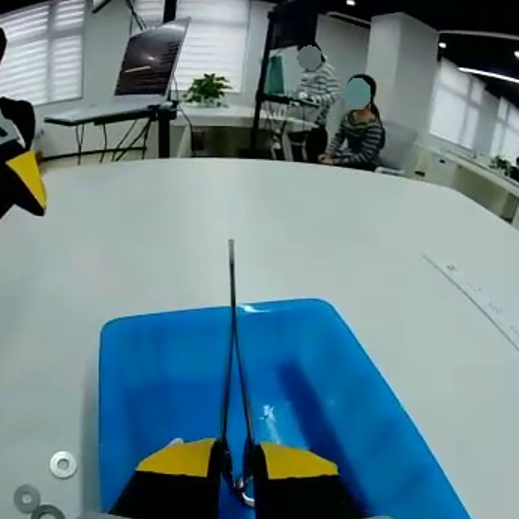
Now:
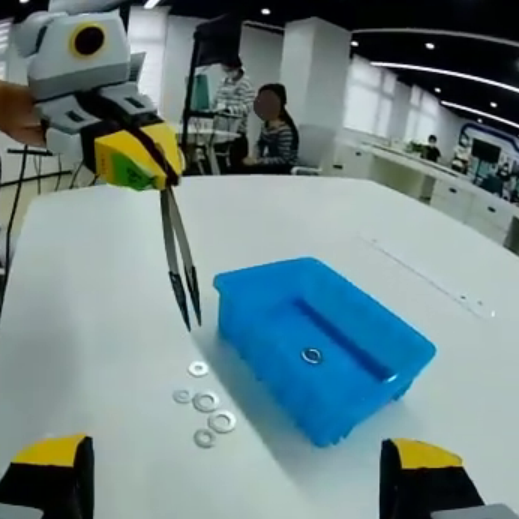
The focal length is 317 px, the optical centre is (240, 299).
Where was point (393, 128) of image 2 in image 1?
[479, 140]
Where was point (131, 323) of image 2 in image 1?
[31, 357]
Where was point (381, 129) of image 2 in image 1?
[467, 140]
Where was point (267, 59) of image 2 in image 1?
[352, 52]
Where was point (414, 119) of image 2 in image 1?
[500, 133]
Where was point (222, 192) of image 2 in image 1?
[264, 179]
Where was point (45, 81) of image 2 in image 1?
moved
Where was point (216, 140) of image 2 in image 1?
[292, 128]
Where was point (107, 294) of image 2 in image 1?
[32, 306]
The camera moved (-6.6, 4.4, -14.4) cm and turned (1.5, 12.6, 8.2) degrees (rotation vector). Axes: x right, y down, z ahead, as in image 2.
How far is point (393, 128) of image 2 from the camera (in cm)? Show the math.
In image 1: (479, 140)
Lens distortion: too large to triangulate
Depth ≈ 479.2 cm
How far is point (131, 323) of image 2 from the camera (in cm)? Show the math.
In image 1: (31, 357)
Lens distortion: too large to triangulate
Depth ≈ 28.7 cm
